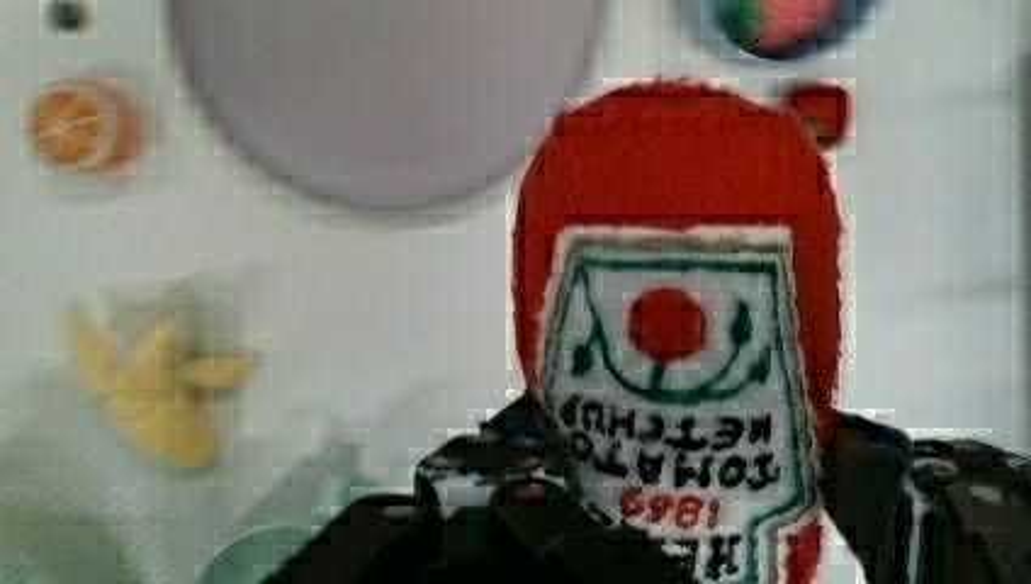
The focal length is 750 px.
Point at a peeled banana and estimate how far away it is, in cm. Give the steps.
Position in the image: (151, 385)
Opposite edges: (120, 432), (176, 321)
Size in the image = √((176 − 120)² + (432 − 321)²) = 124 px
Physical size ≈ 7.6 cm
Depth = focal length × physical size / size in the image = 750 × 7.6 / 124 = 46.0 cm
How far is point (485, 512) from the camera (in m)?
0.113
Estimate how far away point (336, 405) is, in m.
0.461
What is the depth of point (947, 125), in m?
0.454
